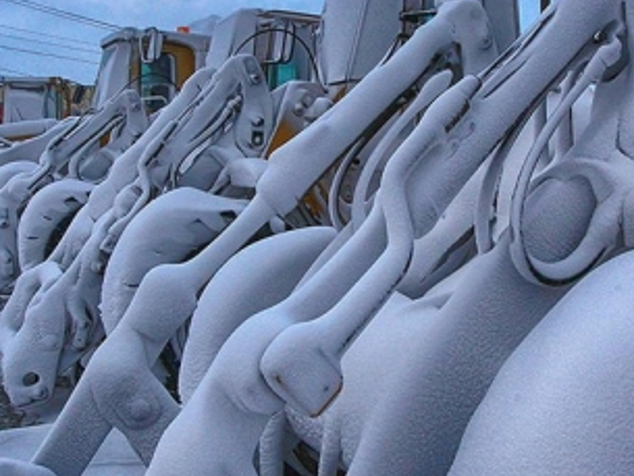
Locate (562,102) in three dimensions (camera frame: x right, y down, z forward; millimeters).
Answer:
(507, -280, 1971)

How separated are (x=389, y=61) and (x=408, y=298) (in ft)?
2.53

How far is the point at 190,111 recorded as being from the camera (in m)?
5.03

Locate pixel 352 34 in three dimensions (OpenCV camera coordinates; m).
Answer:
(0.28, -1.59, 7.51)

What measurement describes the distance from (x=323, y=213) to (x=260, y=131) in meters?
0.64

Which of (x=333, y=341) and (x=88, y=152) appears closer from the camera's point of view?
(x=333, y=341)

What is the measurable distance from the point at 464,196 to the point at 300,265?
64cm

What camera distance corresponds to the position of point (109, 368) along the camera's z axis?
2.51m

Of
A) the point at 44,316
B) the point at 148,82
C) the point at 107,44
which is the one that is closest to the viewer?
the point at 44,316

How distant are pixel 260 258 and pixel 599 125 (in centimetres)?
104

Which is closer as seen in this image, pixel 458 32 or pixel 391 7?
pixel 458 32

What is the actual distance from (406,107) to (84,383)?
1185 mm

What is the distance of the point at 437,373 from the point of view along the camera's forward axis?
186 cm

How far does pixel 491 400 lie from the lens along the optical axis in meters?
1.59

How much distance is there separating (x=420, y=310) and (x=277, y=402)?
2.67 ft

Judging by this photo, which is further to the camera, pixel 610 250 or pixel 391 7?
pixel 391 7

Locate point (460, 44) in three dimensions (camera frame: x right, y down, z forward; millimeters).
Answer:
(421, -566, 2801)

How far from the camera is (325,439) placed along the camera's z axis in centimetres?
226

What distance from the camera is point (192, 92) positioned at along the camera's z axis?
5.18 metres

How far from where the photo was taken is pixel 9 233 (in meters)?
6.68

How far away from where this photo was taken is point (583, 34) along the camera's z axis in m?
1.96

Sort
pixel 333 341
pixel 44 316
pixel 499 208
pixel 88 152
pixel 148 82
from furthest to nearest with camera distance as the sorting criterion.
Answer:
pixel 148 82
pixel 88 152
pixel 44 316
pixel 499 208
pixel 333 341

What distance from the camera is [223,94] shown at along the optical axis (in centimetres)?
499
